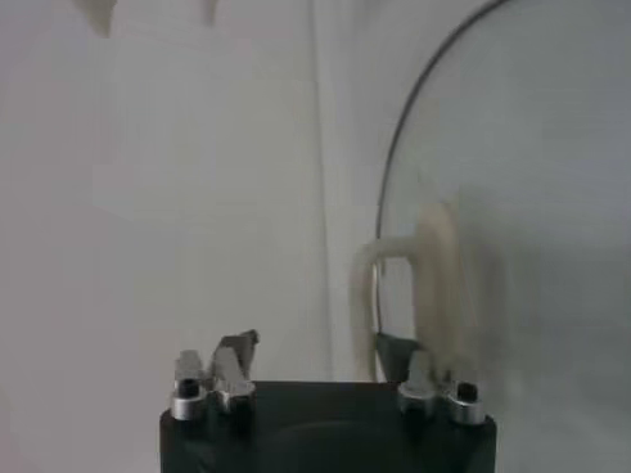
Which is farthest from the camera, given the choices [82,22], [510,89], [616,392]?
[82,22]

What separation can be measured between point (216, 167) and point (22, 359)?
0.313 m

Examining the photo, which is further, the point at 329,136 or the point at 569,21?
the point at 329,136

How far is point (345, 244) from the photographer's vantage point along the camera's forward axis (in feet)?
1.468

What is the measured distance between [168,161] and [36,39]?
192mm

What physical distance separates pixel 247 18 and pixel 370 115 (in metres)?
0.250

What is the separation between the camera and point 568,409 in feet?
0.537

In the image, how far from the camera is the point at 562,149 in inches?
6.11

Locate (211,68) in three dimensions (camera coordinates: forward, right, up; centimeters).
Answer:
(48.9, -12.2, 19.6)

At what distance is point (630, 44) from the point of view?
12.6 centimetres

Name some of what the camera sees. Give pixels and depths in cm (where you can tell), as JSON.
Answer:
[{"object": "cover", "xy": [557, 230], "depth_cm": 16.1}, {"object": "handle", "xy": [420, 278]}]

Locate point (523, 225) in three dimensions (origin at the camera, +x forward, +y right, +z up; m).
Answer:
(0.178, 0.086, 0.005)

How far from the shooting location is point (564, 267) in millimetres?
159

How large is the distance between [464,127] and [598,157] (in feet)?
0.258

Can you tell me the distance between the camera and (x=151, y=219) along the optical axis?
48.6 centimetres

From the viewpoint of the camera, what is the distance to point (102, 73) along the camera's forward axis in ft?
1.533

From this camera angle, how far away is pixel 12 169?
17.90 inches

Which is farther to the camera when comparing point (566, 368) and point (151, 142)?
point (151, 142)
